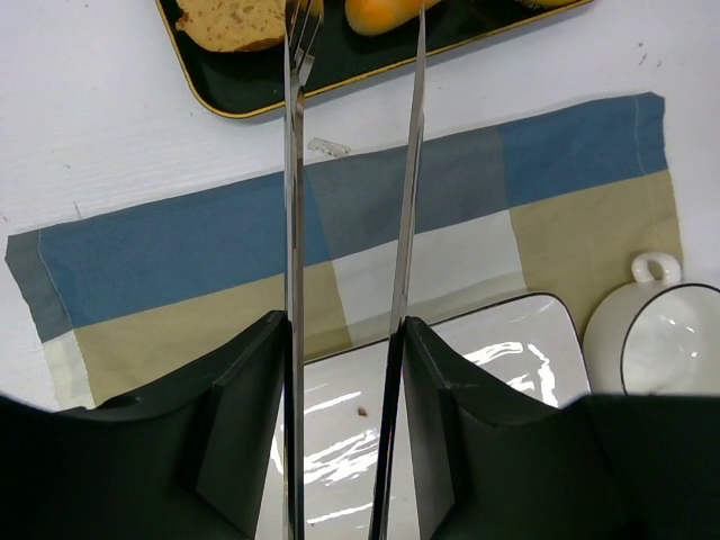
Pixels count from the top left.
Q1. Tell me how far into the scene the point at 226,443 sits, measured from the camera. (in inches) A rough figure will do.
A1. It's roughly 3 in from the lens.

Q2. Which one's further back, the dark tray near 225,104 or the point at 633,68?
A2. That's the point at 633,68.

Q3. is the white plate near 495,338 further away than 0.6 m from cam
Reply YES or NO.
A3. NO

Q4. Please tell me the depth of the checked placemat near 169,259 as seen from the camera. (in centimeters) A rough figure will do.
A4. It's roughly 29 cm from the lens.

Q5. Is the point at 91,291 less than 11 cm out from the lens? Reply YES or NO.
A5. NO

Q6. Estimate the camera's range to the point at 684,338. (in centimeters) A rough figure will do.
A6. 32 cm or so.

